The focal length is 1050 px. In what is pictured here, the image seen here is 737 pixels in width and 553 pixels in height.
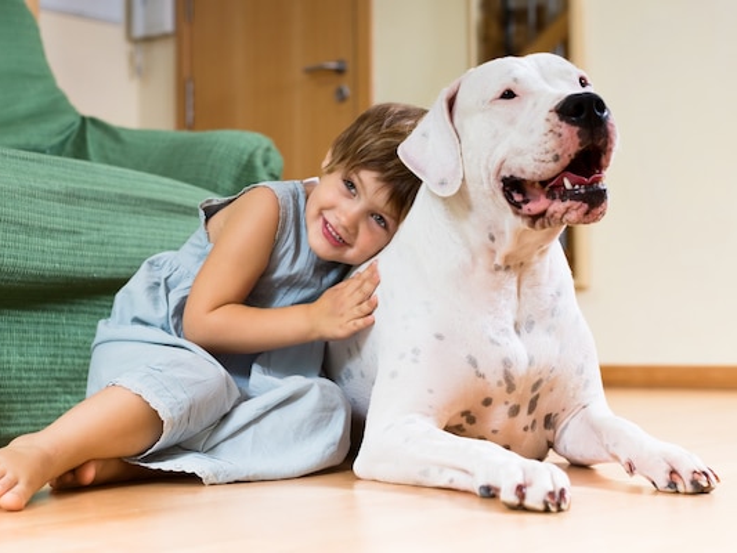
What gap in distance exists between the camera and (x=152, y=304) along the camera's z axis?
5.39ft

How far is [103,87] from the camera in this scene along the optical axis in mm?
4907

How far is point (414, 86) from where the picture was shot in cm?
405

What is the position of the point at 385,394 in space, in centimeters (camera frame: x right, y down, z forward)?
(2, 15, 137)

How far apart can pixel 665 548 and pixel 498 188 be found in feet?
1.69

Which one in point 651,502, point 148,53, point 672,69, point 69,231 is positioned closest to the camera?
point 651,502

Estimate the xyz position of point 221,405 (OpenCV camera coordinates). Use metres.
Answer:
(-0.21, 0.18, 1.49)

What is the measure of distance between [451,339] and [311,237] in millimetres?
360

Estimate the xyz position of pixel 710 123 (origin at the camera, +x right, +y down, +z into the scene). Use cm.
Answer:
(108, -48, 332)

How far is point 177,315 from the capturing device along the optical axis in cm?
163

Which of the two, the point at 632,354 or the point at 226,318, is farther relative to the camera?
the point at 632,354

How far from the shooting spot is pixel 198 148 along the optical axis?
2.40 metres

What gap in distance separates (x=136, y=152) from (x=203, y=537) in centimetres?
161

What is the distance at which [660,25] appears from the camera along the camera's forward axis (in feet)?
11.2

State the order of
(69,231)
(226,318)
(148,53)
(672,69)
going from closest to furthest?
(226,318)
(69,231)
(672,69)
(148,53)

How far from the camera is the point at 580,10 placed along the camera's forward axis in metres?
3.53

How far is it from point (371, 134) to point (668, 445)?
64 centimetres

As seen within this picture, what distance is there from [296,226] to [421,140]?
0.32 metres

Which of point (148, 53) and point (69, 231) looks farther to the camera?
point (148, 53)

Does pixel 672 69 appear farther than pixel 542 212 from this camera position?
Yes

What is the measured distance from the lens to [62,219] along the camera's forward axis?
6.10 feet

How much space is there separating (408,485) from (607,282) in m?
2.31

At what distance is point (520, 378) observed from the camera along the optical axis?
136cm
